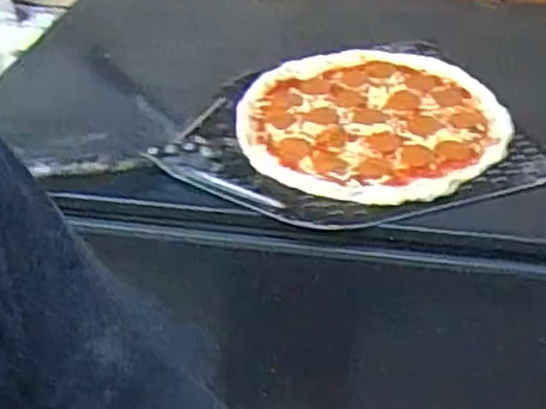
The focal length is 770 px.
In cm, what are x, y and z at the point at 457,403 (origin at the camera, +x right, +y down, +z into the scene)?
(25.6, 27.6, 105.6)

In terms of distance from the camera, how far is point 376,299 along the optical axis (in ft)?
2.947

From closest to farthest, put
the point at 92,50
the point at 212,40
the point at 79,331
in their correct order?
the point at 79,331
the point at 212,40
the point at 92,50

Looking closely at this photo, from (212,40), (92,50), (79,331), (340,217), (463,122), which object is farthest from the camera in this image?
(92,50)

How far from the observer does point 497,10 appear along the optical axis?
125.0 cm

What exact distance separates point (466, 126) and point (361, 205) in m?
0.197

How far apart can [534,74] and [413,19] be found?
0.225 meters

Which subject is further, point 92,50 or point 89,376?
point 92,50

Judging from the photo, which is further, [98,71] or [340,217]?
[98,71]

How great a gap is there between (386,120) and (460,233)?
7.71 inches

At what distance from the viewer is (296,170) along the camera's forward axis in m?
0.843

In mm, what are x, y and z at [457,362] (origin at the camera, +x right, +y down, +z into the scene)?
(239, 205, 985)

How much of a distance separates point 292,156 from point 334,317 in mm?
214

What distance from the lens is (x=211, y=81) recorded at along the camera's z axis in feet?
4.227

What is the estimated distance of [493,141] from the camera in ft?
2.891

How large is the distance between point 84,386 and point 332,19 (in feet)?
3.794

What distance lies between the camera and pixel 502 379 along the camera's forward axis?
3.265ft

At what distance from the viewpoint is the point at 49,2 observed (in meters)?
1.423

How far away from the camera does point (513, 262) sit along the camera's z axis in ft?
2.575

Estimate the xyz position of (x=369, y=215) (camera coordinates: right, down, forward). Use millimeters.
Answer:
(100, 12, 795)

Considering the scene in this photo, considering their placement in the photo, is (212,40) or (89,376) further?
(212,40)

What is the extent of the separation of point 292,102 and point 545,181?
316 mm

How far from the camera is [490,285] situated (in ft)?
2.701
